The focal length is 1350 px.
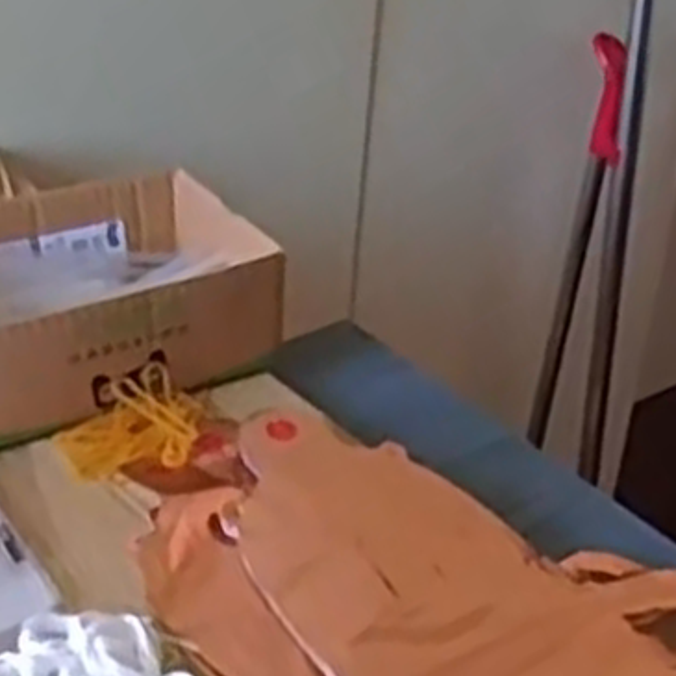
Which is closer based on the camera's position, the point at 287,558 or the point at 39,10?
the point at 287,558

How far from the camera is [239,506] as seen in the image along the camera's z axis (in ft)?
2.09

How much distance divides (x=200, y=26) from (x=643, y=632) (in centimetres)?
59.3

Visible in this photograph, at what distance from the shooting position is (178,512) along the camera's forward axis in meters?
0.63

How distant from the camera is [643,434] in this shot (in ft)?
5.55

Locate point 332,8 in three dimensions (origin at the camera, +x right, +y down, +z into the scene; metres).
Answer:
(-0.004, -0.256, 1.042)

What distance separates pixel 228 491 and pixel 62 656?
12.2 centimetres

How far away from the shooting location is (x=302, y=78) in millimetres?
1062

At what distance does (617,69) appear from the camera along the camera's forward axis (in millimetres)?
1204

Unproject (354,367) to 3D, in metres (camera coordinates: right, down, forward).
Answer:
(0.010, 0.017, 0.782)

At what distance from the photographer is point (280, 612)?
1.930ft

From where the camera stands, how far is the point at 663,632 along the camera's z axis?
59.2 cm

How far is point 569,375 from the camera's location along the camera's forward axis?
4.376 feet

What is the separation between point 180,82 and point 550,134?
0.39 m

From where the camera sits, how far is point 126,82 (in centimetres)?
99.7

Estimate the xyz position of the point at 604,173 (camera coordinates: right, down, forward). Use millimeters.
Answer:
(250, -154, 1252)

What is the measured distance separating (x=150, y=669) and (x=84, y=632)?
1.35 inches

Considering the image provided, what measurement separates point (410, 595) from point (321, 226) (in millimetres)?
586

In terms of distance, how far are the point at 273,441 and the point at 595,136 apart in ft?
2.21
